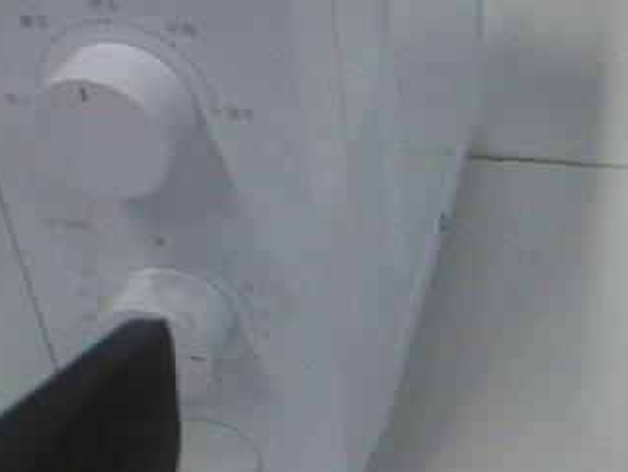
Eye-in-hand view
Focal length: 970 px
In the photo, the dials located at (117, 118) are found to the left of the gripper.
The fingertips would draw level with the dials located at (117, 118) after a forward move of 123 millimetres.
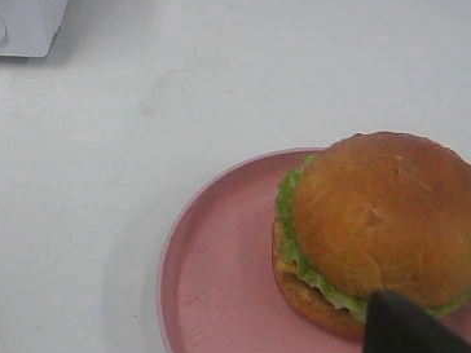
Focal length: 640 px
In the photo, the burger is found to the right of the gripper.
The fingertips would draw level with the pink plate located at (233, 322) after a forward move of 222 millimetres.
